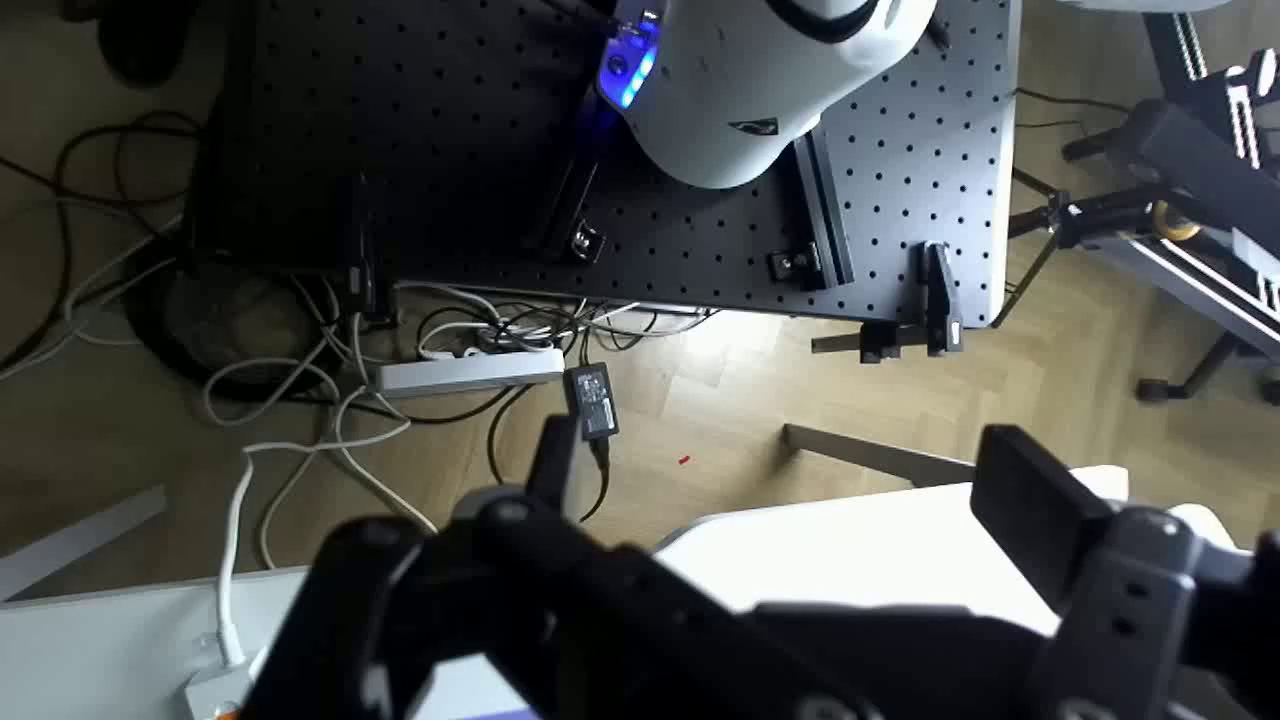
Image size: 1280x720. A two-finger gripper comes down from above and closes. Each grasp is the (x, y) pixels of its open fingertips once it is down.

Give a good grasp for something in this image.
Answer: [[323, 240], [387, 241]]

